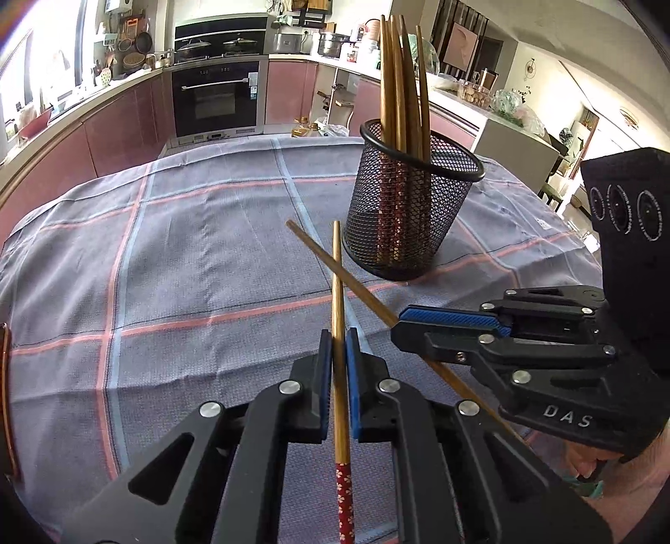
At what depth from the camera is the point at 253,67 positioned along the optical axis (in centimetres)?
155.3

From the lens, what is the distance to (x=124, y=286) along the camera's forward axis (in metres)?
0.15

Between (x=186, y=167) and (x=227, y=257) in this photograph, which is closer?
(x=227, y=257)

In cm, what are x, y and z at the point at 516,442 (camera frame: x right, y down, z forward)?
(5.0, 4.8, 4.6)

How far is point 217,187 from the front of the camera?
23.5 centimetres

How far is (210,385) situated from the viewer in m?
0.12

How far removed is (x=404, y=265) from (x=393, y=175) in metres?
0.07

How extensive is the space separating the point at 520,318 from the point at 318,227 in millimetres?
171

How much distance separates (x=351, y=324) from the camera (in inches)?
6.50

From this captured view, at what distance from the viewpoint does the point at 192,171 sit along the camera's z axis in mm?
247

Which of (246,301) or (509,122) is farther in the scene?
(509,122)

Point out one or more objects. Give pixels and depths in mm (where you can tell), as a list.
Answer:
- oven [216,101]: 1672 mm
- chopstick [337,289]: 145 mm
- black mesh cup [411,209]

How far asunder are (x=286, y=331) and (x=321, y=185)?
0.17m

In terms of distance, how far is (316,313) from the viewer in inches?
6.55

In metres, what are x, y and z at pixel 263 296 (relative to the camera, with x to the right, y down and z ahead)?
(-0.050, 0.017, 0.168)

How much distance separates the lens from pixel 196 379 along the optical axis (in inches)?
4.74

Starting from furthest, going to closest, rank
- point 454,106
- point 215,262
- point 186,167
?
point 454,106, point 186,167, point 215,262

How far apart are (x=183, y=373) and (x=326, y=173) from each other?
24.9cm
